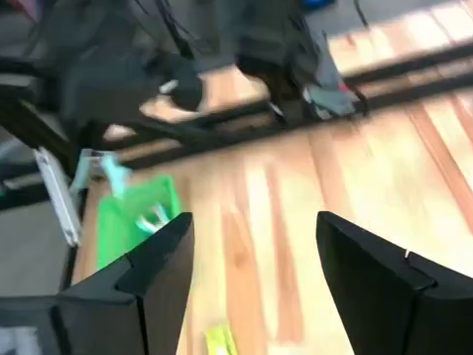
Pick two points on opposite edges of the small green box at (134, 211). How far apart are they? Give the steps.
Physical span ≈ 11.8 cm
Edge pixels: (98, 236), (174, 186)
Span in pixels = √((174 - 98)² + (236 - 186)²) = 91 px
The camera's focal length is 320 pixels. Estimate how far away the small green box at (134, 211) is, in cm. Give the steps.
Depth = focal length × physical span / span in pixels = 320 × 11.8 / 91 = 41.5 cm
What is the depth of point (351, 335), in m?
0.08
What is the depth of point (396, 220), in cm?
37.9
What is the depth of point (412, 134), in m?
0.43
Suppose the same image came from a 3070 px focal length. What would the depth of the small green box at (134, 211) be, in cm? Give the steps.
Depth = focal length × physical span / span in pixels = 3070 × 11.8 / 91 = 398.1 cm
